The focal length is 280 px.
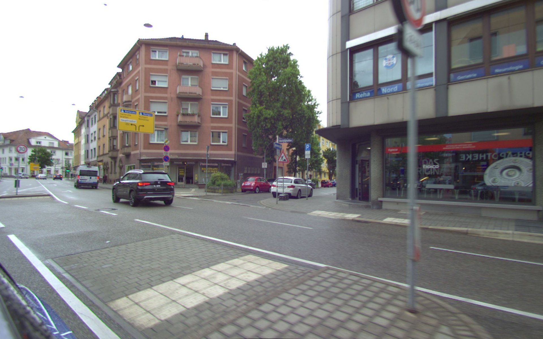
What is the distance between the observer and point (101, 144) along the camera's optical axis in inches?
2007

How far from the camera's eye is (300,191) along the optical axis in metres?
18.9

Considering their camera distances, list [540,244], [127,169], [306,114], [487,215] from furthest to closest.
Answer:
[127,169] → [306,114] → [487,215] → [540,244]

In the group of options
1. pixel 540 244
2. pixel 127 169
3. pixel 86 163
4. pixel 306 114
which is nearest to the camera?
pixel 540 244

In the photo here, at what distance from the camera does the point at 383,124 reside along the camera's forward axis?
1101 centimetres

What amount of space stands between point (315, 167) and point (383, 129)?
39724 mm

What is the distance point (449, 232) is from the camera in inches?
337

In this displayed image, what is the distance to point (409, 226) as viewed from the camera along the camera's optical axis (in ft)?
31.3

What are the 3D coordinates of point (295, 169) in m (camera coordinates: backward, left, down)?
(-42.41, -4.19, 0.07)

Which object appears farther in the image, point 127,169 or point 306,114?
point 127,169

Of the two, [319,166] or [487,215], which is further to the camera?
[319,166]

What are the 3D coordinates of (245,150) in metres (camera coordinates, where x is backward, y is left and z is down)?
(-36.38, 2.83, -2.26)

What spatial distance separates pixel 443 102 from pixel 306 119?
73.8 ft

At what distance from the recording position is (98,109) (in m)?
52.8

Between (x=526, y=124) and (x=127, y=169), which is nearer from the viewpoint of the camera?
(x=526, y=124)

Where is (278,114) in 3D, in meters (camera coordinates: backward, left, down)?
(-31.76, -1.29, -5.87)

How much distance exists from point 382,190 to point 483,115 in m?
4.52

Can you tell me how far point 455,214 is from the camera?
413 inches

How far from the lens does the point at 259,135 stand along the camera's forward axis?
3186cm

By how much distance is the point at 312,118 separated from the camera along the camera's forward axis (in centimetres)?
3346

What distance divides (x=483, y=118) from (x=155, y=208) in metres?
12.4

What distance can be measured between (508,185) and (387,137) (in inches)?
171

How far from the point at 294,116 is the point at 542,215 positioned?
2576cm
